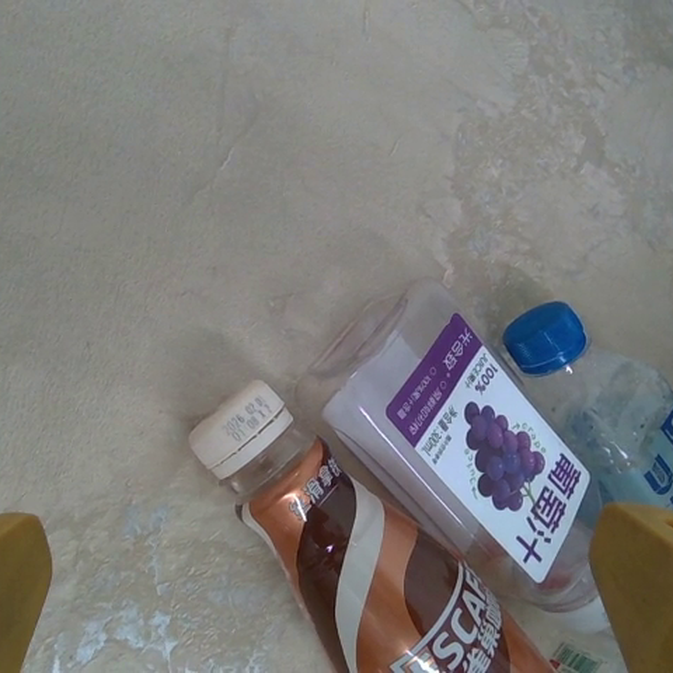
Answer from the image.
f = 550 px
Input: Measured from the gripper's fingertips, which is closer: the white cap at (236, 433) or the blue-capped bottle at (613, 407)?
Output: the white cap
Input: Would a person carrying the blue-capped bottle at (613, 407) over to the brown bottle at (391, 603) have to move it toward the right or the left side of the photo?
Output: left
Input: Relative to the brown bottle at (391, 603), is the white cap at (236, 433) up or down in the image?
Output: up
